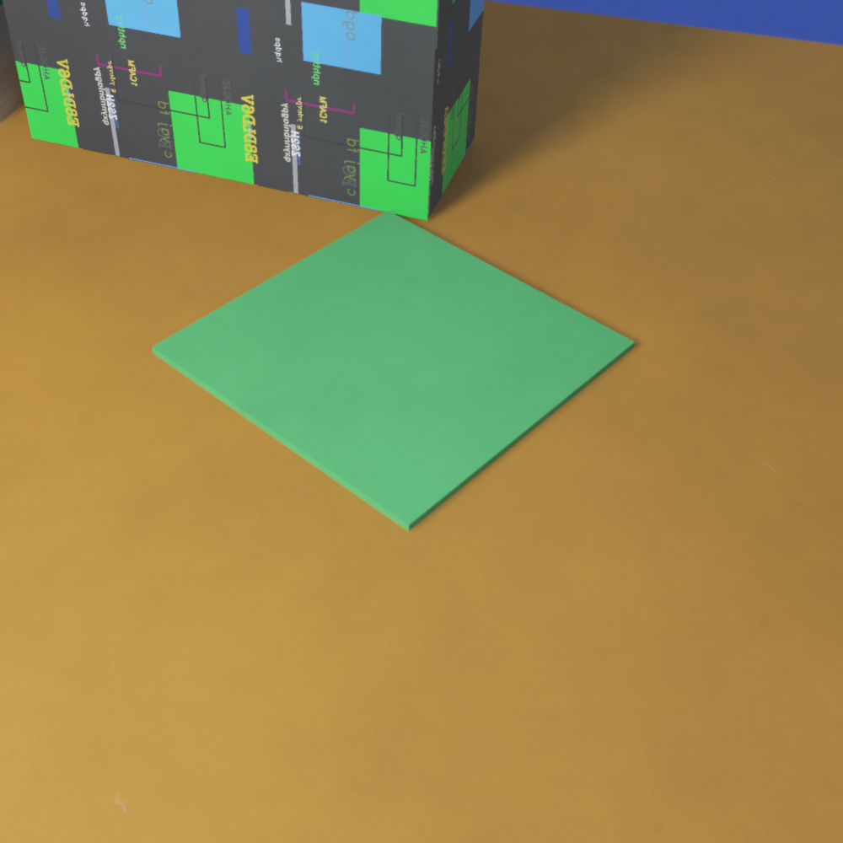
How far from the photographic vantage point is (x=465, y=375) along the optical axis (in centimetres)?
35.5

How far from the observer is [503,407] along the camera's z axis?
34.5 centimetres

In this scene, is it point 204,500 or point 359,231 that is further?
point 359,231

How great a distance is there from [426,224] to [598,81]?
0.134 meters

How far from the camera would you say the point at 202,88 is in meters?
0.411

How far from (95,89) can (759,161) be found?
25.2cm

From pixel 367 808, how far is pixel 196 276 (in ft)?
0.656

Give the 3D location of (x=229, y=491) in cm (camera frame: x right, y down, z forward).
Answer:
(-5.2, 1.9, 32.0)

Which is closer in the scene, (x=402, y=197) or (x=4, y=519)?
(x=4, y=519)

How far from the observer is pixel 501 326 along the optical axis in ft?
1.223

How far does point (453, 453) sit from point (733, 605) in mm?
86

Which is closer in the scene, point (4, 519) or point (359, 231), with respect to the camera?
point (4, 519)

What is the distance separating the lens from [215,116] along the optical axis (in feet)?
1.369

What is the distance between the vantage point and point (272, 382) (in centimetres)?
35.0

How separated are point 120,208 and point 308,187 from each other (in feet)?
0.219

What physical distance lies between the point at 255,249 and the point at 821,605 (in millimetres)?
217

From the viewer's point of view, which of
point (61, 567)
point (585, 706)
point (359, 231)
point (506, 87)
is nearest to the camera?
point (585, 706)

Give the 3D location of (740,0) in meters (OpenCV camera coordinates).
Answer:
(0.560, -0.739, 2.067)

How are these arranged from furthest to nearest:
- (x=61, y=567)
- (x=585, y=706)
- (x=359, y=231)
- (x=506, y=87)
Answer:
(x=506, y=87) → (x=359, y=231) → (x=61, y=567) → (x=585, y=706)

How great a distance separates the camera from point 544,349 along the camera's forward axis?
0.365m

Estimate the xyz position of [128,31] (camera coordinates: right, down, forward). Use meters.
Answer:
(-0.101, -0.134, 0.405)

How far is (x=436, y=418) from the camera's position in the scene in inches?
13.41

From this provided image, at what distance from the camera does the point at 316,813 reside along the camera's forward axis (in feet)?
0.829
